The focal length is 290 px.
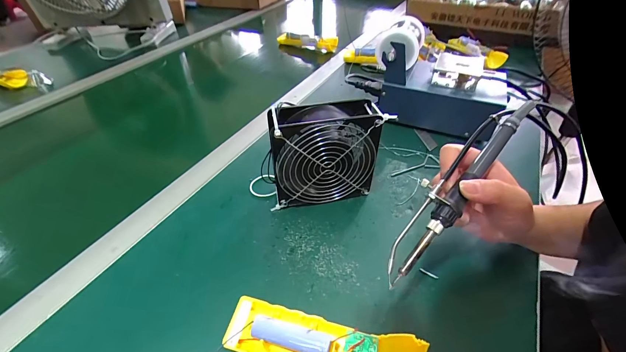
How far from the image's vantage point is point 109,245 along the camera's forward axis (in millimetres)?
329

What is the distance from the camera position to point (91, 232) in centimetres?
158.6

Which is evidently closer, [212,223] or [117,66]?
[212,223]

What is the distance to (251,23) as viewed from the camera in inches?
37.84

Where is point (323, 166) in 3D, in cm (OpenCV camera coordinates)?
(1.1, -1.1, 32.8)

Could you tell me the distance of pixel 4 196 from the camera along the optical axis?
1.33 meters

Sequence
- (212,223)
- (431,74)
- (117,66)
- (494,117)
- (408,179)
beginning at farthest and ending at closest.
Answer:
(117,66) > (431,74) > (408,179) > (212,223) > (494,117)

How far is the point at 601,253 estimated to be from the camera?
264 millimetres

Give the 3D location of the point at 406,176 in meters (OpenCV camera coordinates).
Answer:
(0.130, 0.001, 0.405)

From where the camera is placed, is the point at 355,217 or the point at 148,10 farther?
the point at 148,10

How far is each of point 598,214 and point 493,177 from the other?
0.12 meters

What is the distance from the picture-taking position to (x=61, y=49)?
0.79m

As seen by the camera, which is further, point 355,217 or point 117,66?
point 117,66

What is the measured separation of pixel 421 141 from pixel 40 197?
1.75 metres

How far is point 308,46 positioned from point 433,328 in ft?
2.24

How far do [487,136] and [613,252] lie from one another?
21.7 centimetres

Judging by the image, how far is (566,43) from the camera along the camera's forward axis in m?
0.52

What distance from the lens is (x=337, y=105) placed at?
32.0 centimetres

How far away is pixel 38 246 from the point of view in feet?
4.91

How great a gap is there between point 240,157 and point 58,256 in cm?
174.0

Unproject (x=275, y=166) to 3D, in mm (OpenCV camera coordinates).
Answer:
(-41, -10, 319)

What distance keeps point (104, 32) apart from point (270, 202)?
2.858 ft

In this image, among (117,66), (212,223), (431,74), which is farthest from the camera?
(117,66)
